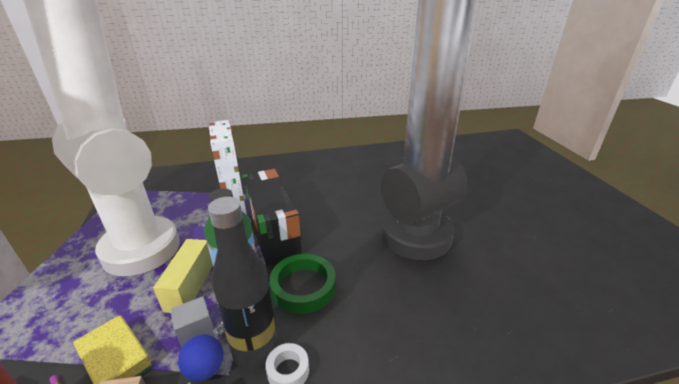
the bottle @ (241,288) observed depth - 37.5 centimeters
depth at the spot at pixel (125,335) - 46.1 centimeters
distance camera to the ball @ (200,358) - 41.4 centimeters
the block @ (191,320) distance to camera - 46.1 centimeters
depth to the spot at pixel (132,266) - 57.1 centimeters
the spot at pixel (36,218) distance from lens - 221.2 centimeters
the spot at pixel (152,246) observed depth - 59.2 centimeters
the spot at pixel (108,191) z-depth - 50.4 centimeters
